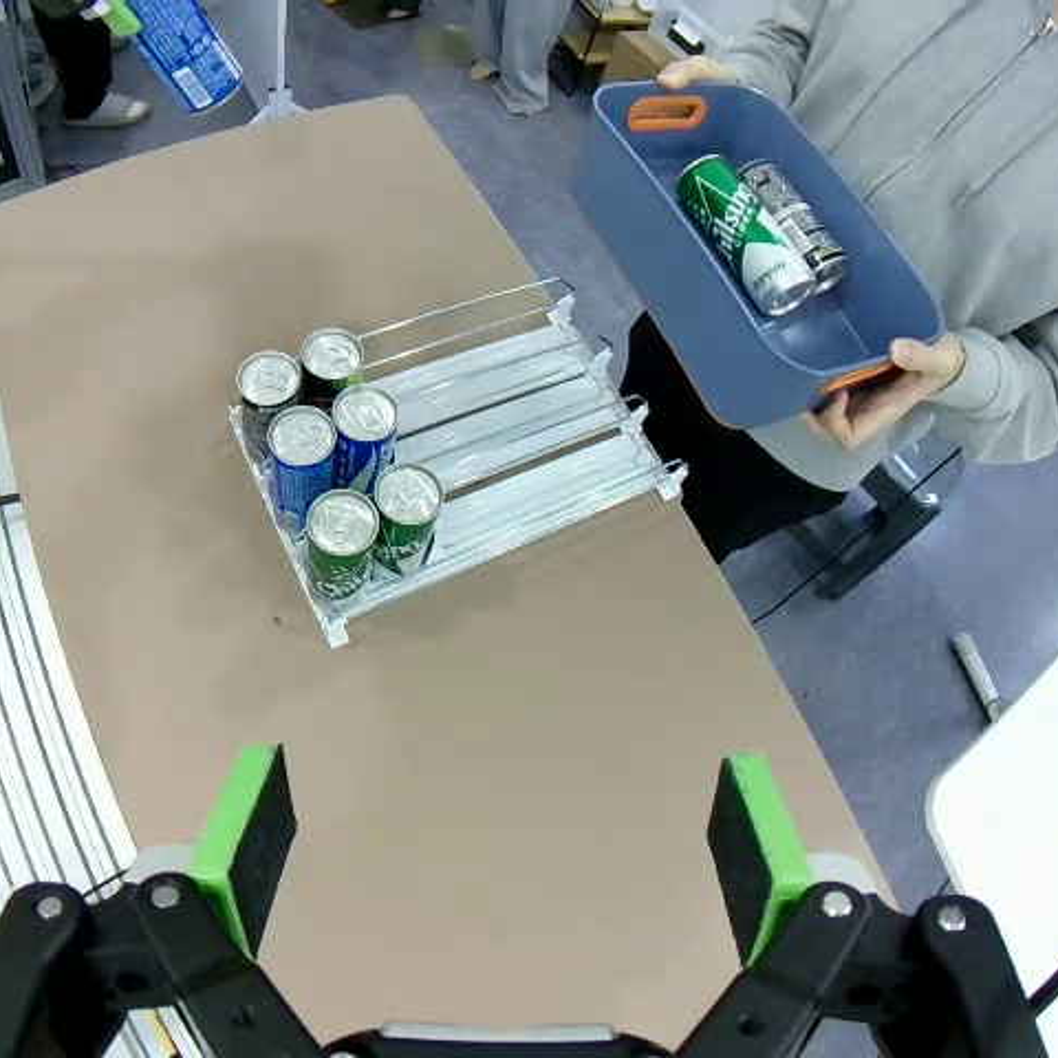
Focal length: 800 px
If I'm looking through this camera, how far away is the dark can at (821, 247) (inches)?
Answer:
Estimated at 22.0 in.
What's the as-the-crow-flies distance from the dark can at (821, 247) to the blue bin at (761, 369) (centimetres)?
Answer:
About 16.0 cm, straight-line.
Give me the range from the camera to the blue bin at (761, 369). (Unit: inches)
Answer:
19.4 in, roughly.
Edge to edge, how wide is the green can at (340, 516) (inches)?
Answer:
About 1.9 in.
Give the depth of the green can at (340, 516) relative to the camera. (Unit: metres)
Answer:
Its depth is about 0.562 m.
